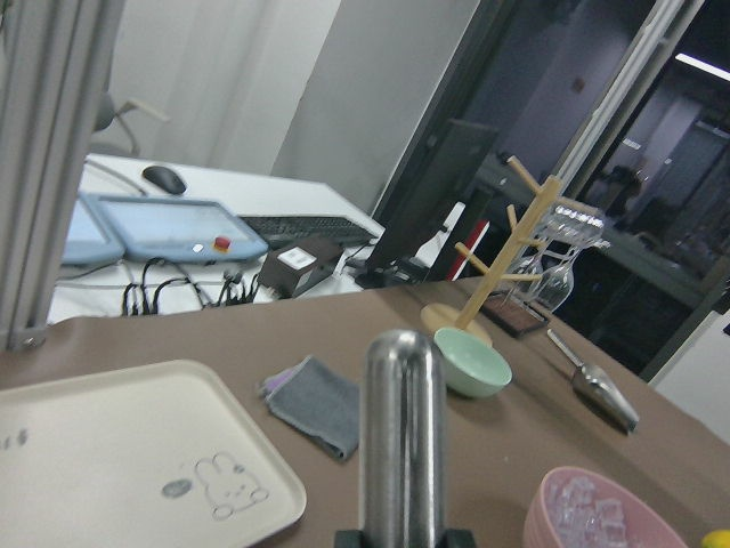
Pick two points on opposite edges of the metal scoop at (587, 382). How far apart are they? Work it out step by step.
Actual size ≈ 5.5 cm
Edges: (579, 394), (600, 367)
Apparent size = √((600 − 579)² + (394 − 367)²) = 34 px
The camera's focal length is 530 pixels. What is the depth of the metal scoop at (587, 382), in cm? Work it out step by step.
Distance = focal length × actual size / apparent size = 530 × 5.5 / 34 = 85.7 cm
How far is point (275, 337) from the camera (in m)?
0.607
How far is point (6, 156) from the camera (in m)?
0.378
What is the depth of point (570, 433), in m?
0.722
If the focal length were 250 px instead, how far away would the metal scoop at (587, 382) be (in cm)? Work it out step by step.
Distance = focal length × actual size / apparent size = 250 × 5.5 / 34 = 40.4 cm
